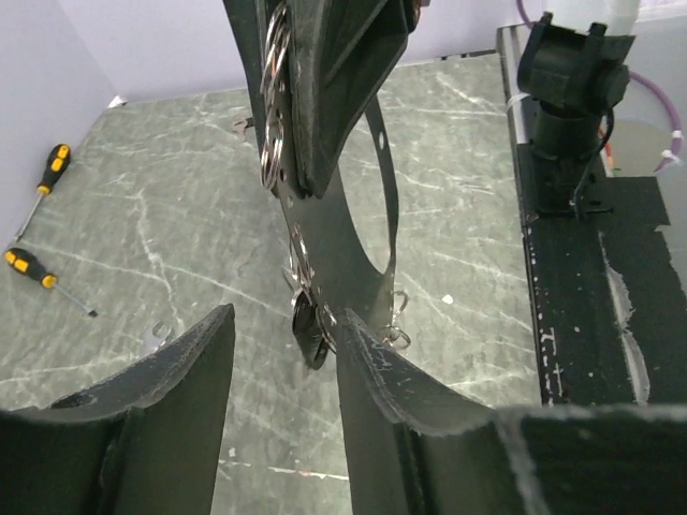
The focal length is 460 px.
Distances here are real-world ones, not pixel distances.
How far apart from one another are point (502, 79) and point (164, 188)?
49.8 cm

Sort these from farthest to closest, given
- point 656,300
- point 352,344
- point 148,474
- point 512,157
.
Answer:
point 512,157 > point 656,300 > point 352,344 > point 148,474

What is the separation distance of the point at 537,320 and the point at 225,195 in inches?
16.05

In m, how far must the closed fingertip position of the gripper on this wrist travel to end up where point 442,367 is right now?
0.30

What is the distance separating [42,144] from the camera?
721 millimetres

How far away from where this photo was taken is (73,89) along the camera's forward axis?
785 millimetres

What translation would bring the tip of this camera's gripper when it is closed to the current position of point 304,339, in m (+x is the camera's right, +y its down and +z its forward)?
(0.003, 0.015, 0.038)

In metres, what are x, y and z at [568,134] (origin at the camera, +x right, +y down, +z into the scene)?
(0.226, -0.124, 0.488)

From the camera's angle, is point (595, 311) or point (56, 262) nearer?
point (595, 311)

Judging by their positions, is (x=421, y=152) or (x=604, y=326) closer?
(x=604, y=326)

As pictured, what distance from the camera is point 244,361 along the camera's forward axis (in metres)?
0.46

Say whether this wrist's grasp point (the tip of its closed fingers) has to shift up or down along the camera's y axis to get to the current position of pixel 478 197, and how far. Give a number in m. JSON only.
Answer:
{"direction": "up", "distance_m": 0.085}

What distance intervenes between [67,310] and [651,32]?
0.84 m

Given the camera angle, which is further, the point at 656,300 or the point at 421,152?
the point at 421,152

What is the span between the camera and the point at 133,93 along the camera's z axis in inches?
34.92

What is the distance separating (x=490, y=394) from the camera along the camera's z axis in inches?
15.53

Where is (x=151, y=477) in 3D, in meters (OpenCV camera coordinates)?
(-0.028, 0.032, 0.065)

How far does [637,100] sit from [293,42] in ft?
1.87

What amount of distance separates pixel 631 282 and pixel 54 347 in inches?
23.77

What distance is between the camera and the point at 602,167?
0.51 metres

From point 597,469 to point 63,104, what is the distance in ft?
3.06

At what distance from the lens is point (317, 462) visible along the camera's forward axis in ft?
1.26

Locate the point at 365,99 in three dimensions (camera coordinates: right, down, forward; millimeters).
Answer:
(8, -59, 174)

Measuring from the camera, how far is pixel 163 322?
0.51m

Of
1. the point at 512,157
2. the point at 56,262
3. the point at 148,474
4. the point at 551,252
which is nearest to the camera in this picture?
the point at 148,474

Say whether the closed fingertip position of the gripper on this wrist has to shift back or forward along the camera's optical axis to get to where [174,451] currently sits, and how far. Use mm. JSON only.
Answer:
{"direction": "back", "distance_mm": 72}

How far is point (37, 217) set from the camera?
2.227 ft
